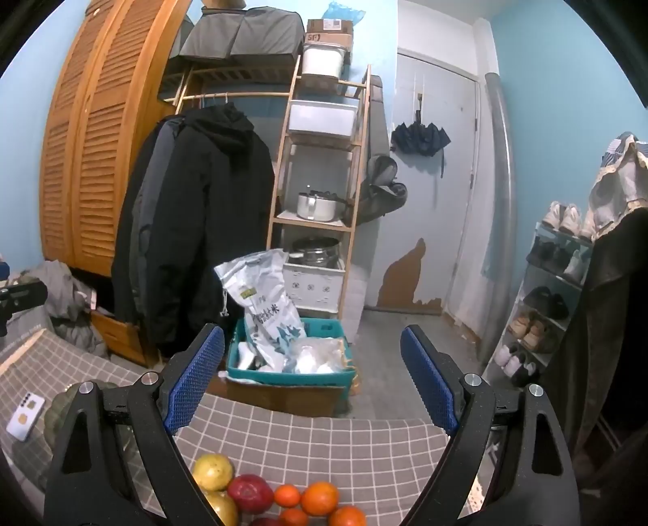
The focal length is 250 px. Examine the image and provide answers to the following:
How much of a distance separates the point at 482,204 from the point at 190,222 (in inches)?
70.46

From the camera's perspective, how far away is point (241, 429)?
39.4 cm

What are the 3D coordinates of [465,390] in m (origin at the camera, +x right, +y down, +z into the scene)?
(0.053, 0.045, 0.066)

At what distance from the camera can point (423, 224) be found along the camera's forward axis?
1640 mm

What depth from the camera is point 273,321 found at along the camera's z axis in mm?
713

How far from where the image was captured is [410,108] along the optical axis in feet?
4.594

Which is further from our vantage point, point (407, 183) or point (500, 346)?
point (407, 183)

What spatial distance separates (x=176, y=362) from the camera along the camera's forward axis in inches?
3.13

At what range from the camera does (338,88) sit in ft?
2.872

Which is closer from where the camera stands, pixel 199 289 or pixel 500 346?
pixel 199 289

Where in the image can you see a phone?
(25, 417)

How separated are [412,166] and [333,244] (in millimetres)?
976

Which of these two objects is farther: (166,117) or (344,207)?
(344,207)

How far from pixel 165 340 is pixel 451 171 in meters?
1.919

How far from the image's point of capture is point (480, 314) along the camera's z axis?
146.0 cm

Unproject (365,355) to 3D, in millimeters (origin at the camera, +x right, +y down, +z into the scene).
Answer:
(283, 513, 1286)

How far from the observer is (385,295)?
1798mm

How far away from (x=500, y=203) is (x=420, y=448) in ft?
4.885

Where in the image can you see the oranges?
(321,498)
